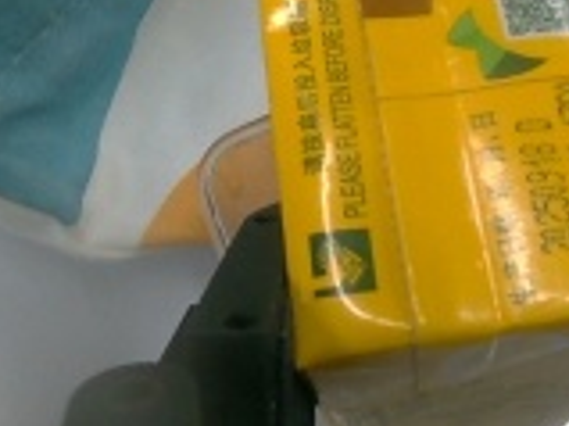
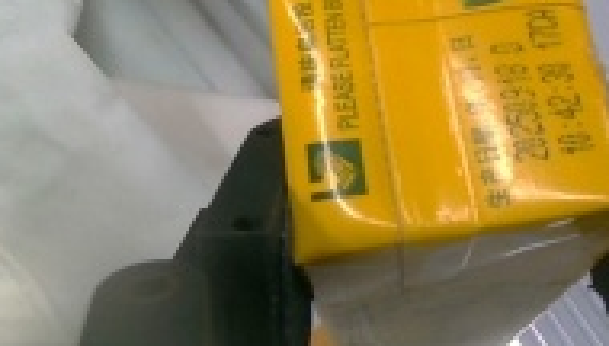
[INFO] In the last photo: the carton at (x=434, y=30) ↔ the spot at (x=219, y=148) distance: 24 cm
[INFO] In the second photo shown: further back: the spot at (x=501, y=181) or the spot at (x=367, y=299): the spot at (x=367, y=299)
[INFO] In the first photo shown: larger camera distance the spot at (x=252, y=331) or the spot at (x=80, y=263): the spot at (x=80, y=263)
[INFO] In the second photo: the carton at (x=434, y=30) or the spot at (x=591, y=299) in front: the carton at (x=434, y=30)
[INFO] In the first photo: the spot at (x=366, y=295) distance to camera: 8 cm
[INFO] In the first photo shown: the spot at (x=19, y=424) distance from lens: 23 cm
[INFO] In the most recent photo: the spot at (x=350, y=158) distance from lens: 8 cm
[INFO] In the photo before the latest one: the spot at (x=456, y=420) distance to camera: 12 cm
